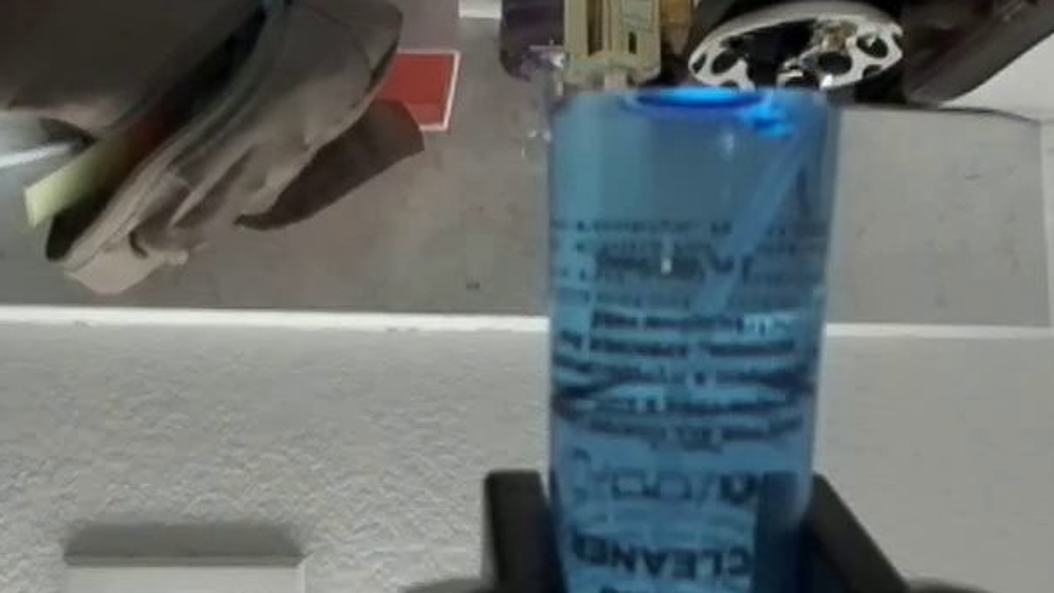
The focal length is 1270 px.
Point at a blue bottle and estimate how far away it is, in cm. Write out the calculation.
Location: (680, 363)
Opposite edges: (551, 450), (812, 462)
Span in the image = sqrt((812 - 551)^2 + (462 - 450)^2) = 261 px
Physical span ≈ 3.0 cm
Distance = focal length * physical span / span in the image = 1270 * 3.0 / 261 = 14.6 cm
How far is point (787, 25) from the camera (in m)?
0.565
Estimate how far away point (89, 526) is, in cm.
60.7
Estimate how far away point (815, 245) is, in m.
0.138
